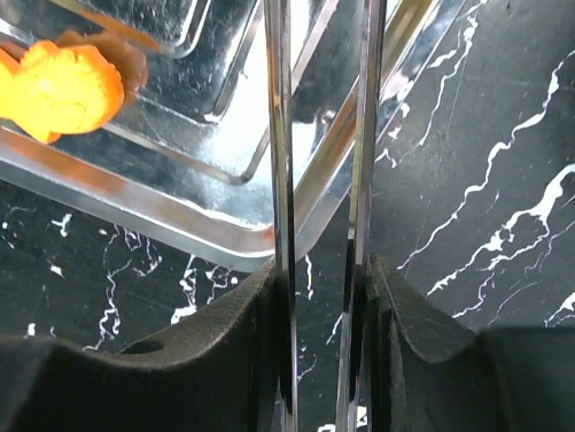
Ignoring sideways offset, the tray @ 177,171 is ahead of the fingertips along the gripper's axis by 7.0 cm.
The lateral move that lines the hand up with the tray @ 177,171 is 7.3 cm to the left.
